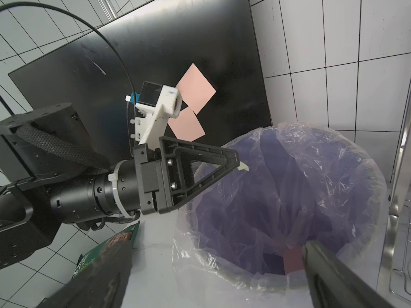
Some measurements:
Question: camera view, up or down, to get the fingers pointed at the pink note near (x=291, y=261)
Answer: down

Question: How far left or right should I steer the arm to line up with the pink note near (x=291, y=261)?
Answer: 0.140 m right

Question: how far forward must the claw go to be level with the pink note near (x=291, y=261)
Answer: about 0.157 m

